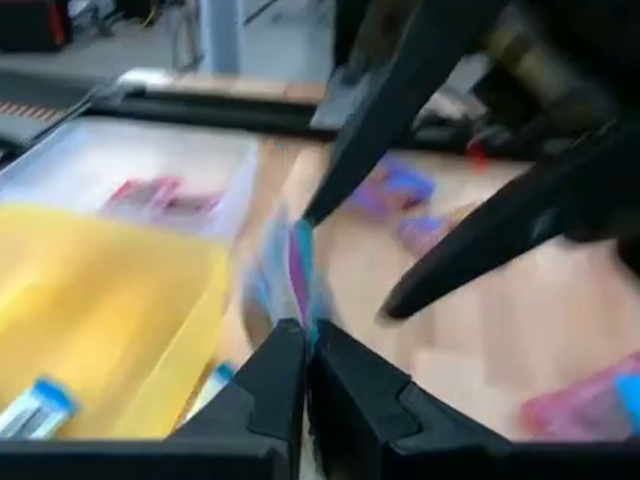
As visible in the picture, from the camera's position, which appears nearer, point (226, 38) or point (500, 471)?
point (500, 471)

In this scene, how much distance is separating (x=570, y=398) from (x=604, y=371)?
0.036 meters

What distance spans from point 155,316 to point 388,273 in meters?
0.179

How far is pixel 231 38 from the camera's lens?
194.1 centimetres

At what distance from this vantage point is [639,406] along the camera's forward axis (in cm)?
28.7

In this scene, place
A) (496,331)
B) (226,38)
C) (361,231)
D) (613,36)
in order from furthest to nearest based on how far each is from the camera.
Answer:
(226,38) → (361,231) → (496,331) → (613,36)

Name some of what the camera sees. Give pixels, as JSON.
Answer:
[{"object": "candy wrapper", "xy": [294, 313]}, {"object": "blue-and-pink candy", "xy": [285, 273]}]

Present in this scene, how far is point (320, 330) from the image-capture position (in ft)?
0.324

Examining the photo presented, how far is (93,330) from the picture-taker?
12.41 inches

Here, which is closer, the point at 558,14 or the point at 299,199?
the point at 558,14

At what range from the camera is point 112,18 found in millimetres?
3948

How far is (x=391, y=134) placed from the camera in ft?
0.388

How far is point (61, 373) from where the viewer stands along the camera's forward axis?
0.936 feet

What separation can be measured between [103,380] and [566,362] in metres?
0.293

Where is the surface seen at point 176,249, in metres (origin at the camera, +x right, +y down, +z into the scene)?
(-0.092, 0.006, 0.301)

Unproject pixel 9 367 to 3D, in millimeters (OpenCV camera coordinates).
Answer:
(-199, 82, 285)

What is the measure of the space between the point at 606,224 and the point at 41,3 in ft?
13.413

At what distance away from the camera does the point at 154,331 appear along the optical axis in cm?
31.9
